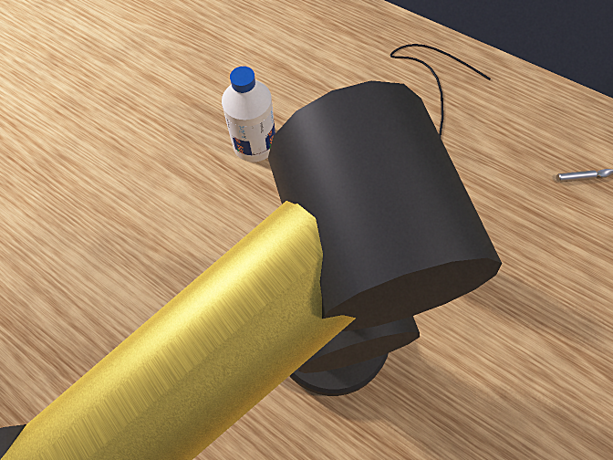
Prompt: How far back from the lens is the bottle at pixel x=248, y=115?
Response: 617 mm.

Prompt: What's the camera's distance to the point at x=31, y=70?
Response: 788 mm.

Prompt: What is the distance between the camera and the point at x=321, y=380?
Response: 553 mm.

Prompt: i need the depth for the point at x=276, y=115
Response: 743 mm.

Prompt: Find the distance between the point at x=253, y=129 and the camera.
Response: 640 mm.

Prompt: Give the depth of the point at x=266, y=99 relative to the camera.
Response: 625 mm.

